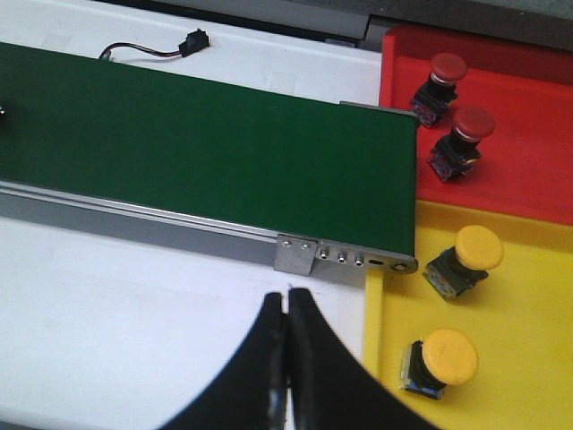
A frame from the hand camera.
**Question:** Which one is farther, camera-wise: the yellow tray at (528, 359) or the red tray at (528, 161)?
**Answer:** The red tray is more distant.

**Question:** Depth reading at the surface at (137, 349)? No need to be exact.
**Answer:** 365mm, roughly.

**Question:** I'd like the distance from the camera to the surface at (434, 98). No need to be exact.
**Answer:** 478mm or so.

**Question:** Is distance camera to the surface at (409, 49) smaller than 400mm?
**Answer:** no

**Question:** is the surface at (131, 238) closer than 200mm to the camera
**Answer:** no

